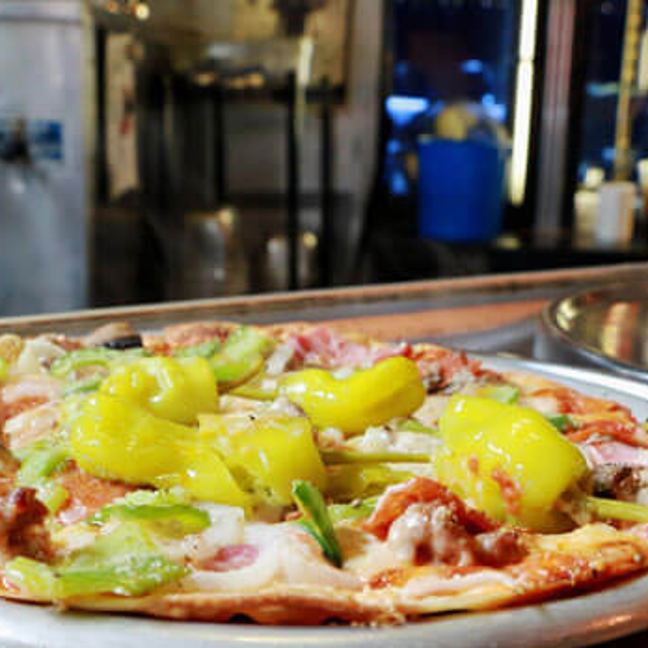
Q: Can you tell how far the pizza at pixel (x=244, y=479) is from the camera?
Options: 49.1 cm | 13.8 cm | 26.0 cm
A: 49.1 cm
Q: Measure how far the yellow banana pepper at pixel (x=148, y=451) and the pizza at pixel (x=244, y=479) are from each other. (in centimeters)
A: 3.1 cm
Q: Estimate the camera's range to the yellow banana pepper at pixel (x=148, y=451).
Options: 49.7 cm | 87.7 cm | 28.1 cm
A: 49.7 cm
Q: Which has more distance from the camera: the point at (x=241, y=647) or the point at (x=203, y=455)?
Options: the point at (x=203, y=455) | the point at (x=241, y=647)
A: the point at (x=203, y=455)
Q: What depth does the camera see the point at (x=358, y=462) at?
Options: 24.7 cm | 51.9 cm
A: 51.9 cm
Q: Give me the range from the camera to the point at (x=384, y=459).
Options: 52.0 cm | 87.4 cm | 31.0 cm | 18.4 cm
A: 52.0 cm
